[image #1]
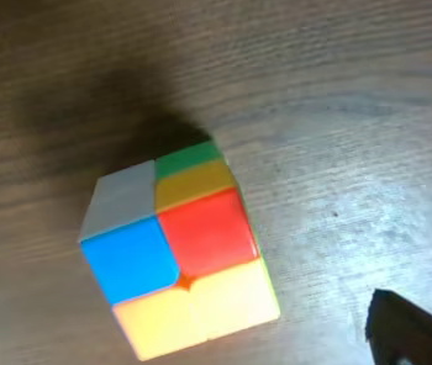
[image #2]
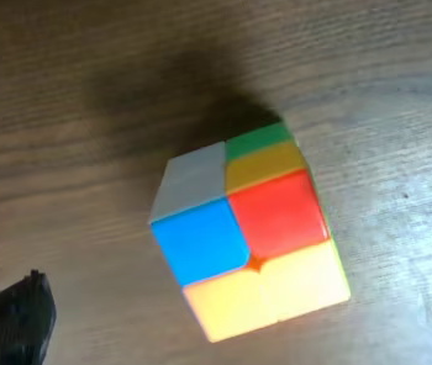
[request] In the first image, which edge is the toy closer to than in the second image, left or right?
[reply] Left.
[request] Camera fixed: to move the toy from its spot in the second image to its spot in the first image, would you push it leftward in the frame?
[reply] Yes.
